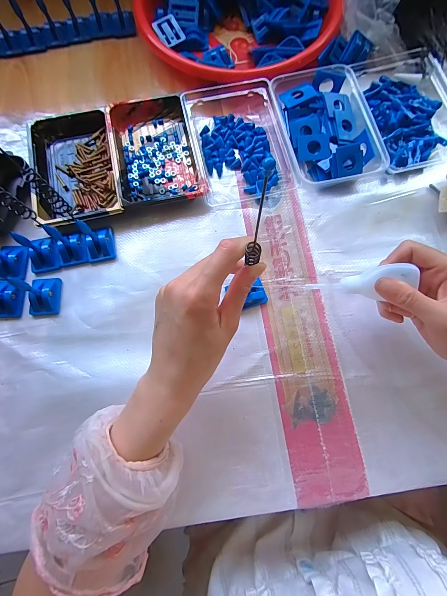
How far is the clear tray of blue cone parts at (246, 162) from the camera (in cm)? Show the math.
Opposite edges: (233, 84), (269, 209)
Real size ≈ 17.2 cm
Size in pixels = √((269 − 233)² + (209 − 84)²) = 130 px
Focal length ≈ 280 px
Distance from the camera = focal length × real size ÷ size in pixels = 280 × 17.2 ÷ 130 = 37.0 cm
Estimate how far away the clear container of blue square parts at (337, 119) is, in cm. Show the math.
Opposite edges: (312, 69), (347, 181)
Real size ≈ 15.3 cm
Size in pixels = √((347 − 312)² + (181 − 69)²) = 117 px
Distance from the camera = focal length × real size ÷ size in pixels = 280 × 15.3 ÷ 117 = 36.6 cm
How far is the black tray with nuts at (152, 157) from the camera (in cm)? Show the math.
Opposite edges: (150, 99), (164, 201)
Real size ≈ 13.7 cm
Size in pixels = √((164 − 150)² + (201 − 99)²) = 103 px
Distance from the camera = focal length × real size ÷ size in pixels = 280 × 13.7 ÷ 103 = 37.2 cm
